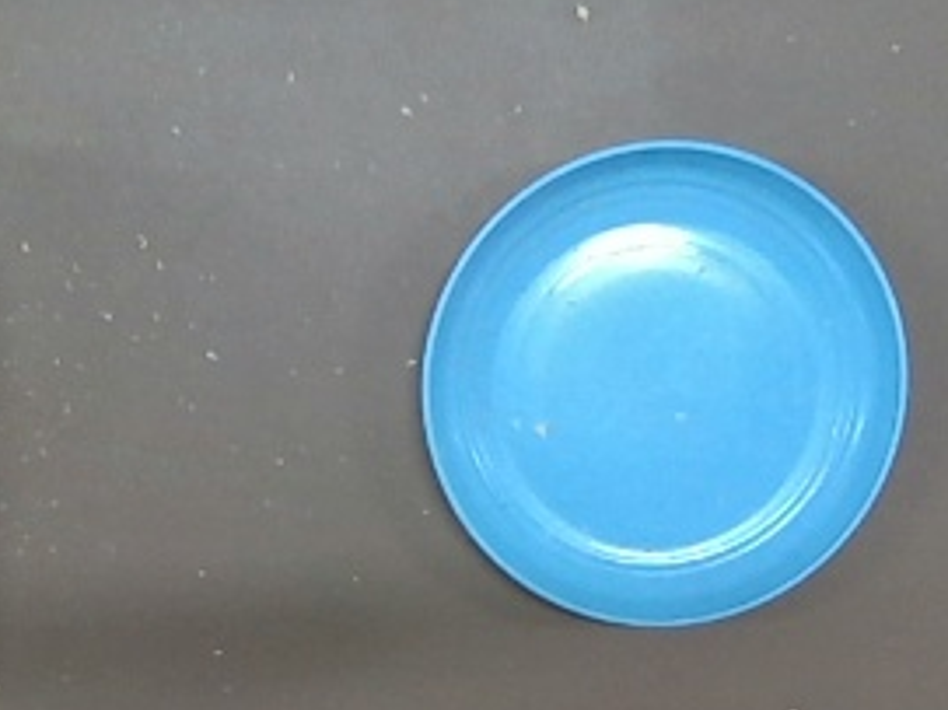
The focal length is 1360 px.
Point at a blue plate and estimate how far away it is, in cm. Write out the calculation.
Location: (669, 341)
Edge pixels: (425, 384), (904, 384)
Size in the image = 904 - 425 = 479 px
True size ~ 19.7 cm
Distance = focal length * true size / size in the image = 1360 * 19.7 / 479 = 55.9 cm
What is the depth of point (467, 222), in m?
0.560
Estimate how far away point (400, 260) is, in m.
0.563
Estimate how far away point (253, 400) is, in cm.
57.2
